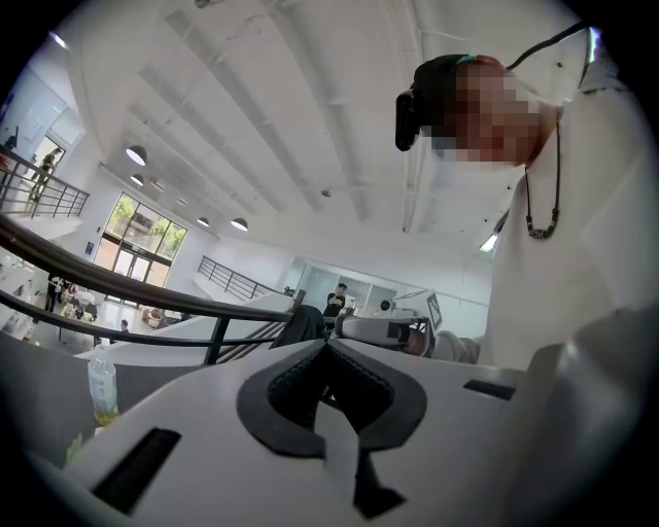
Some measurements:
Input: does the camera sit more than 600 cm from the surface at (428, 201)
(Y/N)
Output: N.
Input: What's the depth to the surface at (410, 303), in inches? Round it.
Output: 9 in.
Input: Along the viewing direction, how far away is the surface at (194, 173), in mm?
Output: 3507 mm.
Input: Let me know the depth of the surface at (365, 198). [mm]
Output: 3310 mm.
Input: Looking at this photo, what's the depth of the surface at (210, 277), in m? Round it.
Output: 5.47 m.
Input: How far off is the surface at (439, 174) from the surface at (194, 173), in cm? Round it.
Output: 618 cm.
